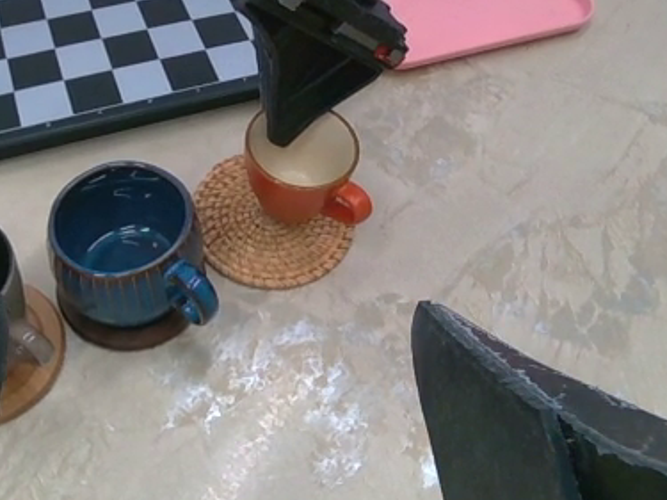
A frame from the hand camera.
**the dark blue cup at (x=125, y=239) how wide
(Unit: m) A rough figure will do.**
0.08

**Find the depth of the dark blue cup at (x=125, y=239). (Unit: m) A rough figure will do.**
0.42

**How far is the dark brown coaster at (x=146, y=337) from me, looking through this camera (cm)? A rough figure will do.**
40

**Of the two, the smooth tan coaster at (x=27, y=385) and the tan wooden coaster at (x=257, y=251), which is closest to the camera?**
smooth tan coaster

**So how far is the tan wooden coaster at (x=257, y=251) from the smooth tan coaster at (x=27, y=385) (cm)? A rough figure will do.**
15

